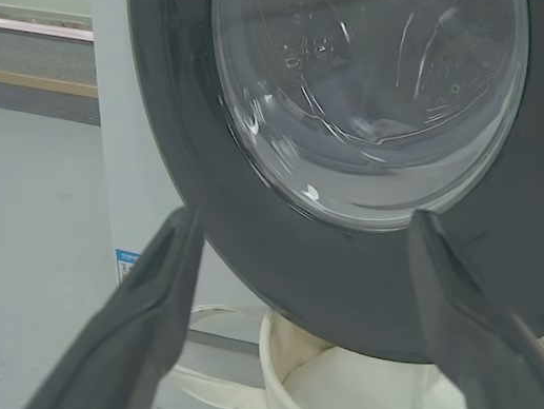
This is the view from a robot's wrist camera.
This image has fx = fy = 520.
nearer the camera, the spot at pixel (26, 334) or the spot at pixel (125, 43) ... the spot at pixel (125, 43)
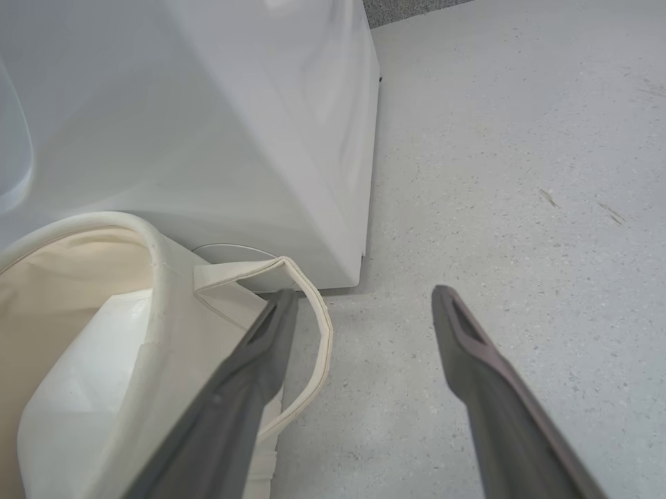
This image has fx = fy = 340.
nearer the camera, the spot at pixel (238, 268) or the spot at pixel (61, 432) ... the spot at pixel (238, 268)
